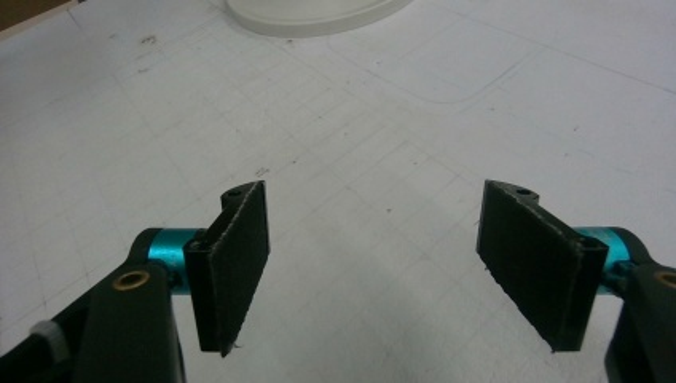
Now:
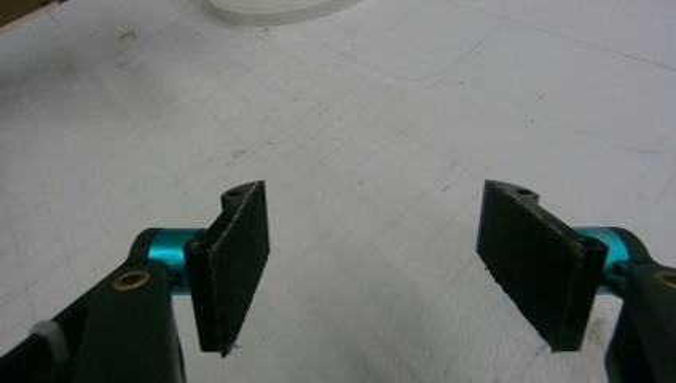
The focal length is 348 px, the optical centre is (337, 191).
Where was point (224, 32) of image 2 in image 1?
[246, 41]
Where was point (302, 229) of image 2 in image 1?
[328, 256]
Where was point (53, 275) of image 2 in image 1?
[71, 290]
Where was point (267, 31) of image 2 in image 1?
[290, 42]
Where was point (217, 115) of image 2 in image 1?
[240, 129]
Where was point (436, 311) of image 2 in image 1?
[468, 355]
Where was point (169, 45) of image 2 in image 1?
[191, 52]
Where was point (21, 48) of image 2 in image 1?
[41, 47]
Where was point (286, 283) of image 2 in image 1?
[312, 314]
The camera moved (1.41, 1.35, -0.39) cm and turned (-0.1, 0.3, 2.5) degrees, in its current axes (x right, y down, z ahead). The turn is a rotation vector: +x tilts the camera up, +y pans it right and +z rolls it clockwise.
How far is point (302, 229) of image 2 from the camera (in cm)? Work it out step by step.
Match in image 1: (328, 256)
Lens distortion: small
Corrected for the turn = (328, 256) rotated by (0.1, -0.3, -2.5) degrees = (329, 256)
Shift in x = 329 − 302 = 27 px
Pixels from centre = 329 − 337 = -8 px
Depth = (focal length × move right − pixels from centre × move ahead) ÷ shift = (348 × 1.41 − (-8) × (-0.39)) ÷ 27 = (490.68 − 3.12) ÷ 27 = 487.56 ÷ 27 = 18.1 cm
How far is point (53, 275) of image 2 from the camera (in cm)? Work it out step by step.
Match in image 1: (71, 290)
Lens distortion: small
Corrected for the turn = (71, 290) rotated by (0.1, -0.3, -2.5) degrees = (73, 301)
Shift in y = 301 − 275 = 26 px
Pixels from centre = 301 − 191 = 110 px
Depth = (focal length × move down − pixels from centre × move ahead) ÷ shift = (348 × 1.35 − 110 × (-0.39)) ÷ 26 = (469.8 − (-42.9)) ÷ 26 = 512.7 ÷ 26 = 19.7 cm
